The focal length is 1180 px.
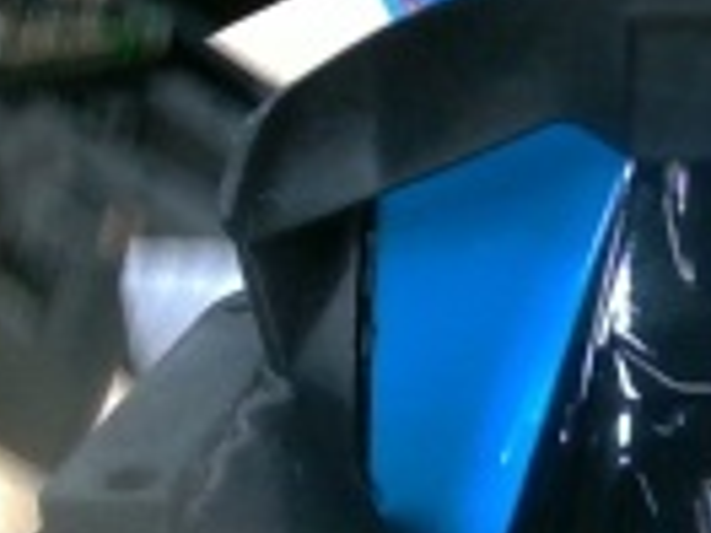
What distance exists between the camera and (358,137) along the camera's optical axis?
0.238ft

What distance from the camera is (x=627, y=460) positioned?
76mm

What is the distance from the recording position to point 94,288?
140mm

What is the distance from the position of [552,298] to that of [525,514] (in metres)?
0.014

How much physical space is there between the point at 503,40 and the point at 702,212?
17 millimetres

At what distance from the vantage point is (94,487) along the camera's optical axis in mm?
71

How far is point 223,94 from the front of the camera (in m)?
0.198

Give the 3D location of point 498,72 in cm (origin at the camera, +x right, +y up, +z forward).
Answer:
(0.9, 1.2, 7.0)

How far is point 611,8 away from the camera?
0.222 ft

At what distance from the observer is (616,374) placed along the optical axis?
0.075 metres

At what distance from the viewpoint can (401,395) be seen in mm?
76

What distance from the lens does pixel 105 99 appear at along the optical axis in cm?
19.0

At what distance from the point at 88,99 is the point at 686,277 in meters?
0.133

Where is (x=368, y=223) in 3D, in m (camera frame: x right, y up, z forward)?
(0.001, 0.003, 0.076)

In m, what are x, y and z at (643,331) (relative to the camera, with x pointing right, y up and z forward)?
(0.019, -0.004, 0.074)
